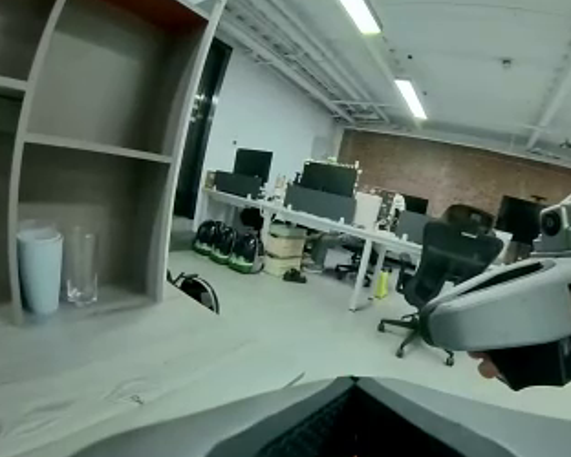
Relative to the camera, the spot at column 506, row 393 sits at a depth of one hundred twenty-seven centimetres.
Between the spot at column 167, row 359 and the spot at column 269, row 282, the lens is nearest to the spot at column 167, row 359.
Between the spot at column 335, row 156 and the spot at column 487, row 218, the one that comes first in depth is the spot at column 487, row 218.
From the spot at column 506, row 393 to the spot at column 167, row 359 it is two hundred four centimetres.
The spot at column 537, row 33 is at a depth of one hundred fifty-one centimetres.
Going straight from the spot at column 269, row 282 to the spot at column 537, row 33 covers three hundred fifty-two centimetres.
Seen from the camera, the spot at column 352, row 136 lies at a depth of five hundred twenty-one centimetres.
